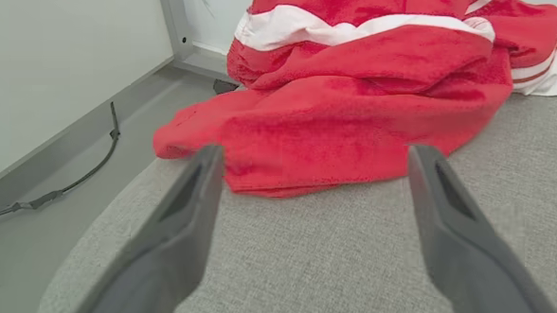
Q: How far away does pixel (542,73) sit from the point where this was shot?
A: 29.5 centimeters
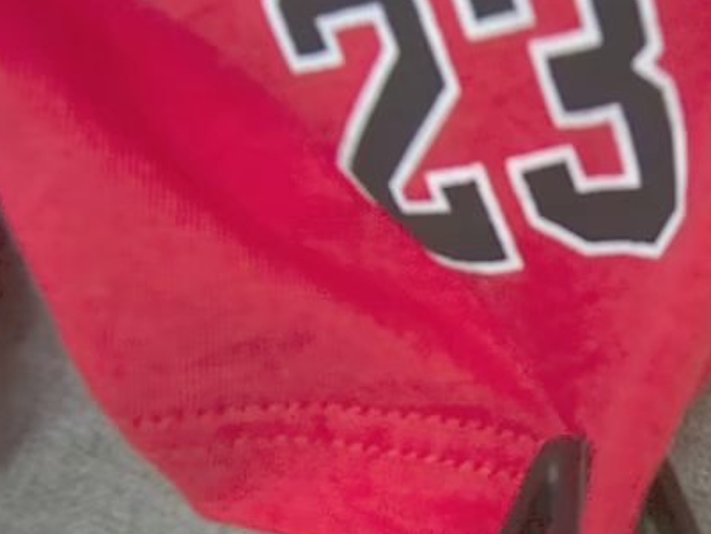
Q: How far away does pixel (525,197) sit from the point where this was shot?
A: 8.1 centimeters
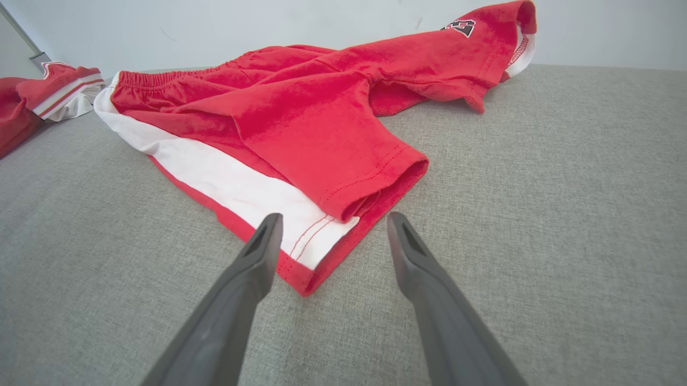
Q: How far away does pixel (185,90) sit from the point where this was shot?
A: 23.8 centimeters
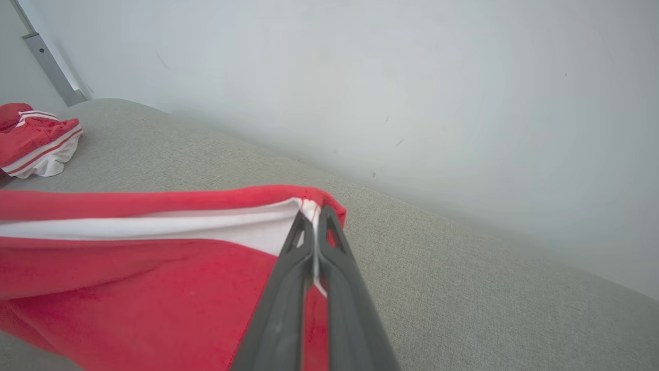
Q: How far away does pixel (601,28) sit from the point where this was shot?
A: 26.0 centimeters
